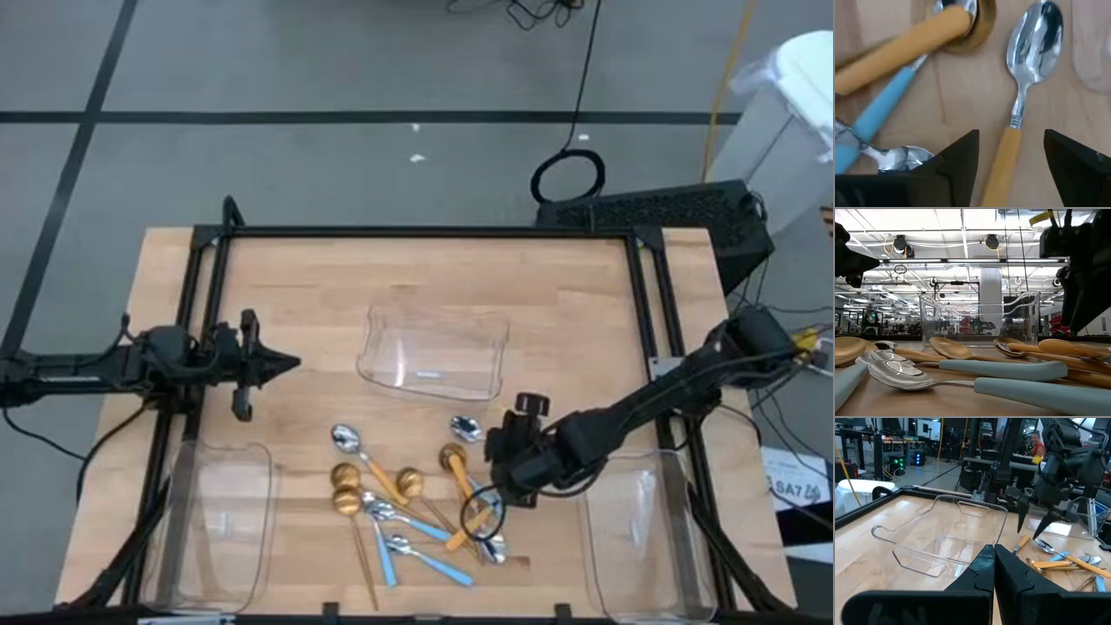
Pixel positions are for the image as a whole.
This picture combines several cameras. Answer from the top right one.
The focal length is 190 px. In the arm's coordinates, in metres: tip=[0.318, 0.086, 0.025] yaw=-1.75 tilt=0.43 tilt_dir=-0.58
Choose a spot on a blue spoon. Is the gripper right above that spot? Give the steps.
Blue spoon: pixel (877, 117)
Going straight down, the gripper lands at: (998, 129)
Gap right in the picture: about -0.084 m
Gap up in the picture: about 0.009 m
Picture right, in the arm's axes = (cos(yaw), sin(yaw)) = (cos(-1.75), sin(-1.75)) = (-0.178, -0.984)
Picture up, in the arm's axes = (-sin(yaw), cos(yaw)) = (0.984, -0.178)
Move = gap right * picture right + gap up * picture up = -0.084 * (-0.178, -0.984) + 0.009 * (0.984, -0.178) = (0.024, 0.081) m
Target = tip + move = (0.318, 0.086) + (0.024, 0.081) = (0.342, 0.167) m
Distance to move = sqrt(0.024^2 + 0.081^2) = 0.084 m
Lined up (within 0.02 m)? 0.084 >= 0.02, so no
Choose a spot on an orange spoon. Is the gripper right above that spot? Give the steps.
Orange spoon: pixel (1024, 80)
Going straight down, the gripper lands at: (998, 129)
Gap right in the picture: about 0.019 m
Gap up in the picture: about 0.038 m
Picture right, in the arm's axes = (cos(yaw), sin(yaw)) = (cos(-1.75), sin(-1.75)) = (-0.178, -0.984)
Picture up, in the arm's axes = (-sin(yaw), cos(yaw)) = (0.984, -0.178)
Move = gap right * picture right + gap up * picture up = 0.019 * (-0.178, -0.984) + 0.038 * (0.984, -0.178) = (0.034, -0.025) m
Target = tip + move = (0.318, 0.086) + (0.034, -0.025) = (0.352, 0.061) m
Distance to move = sqrt(0.034^2 + (-0.025)^2) = 0.042 m
Lined up (within 0.02 m)? 0.042 >= 0.02, so no
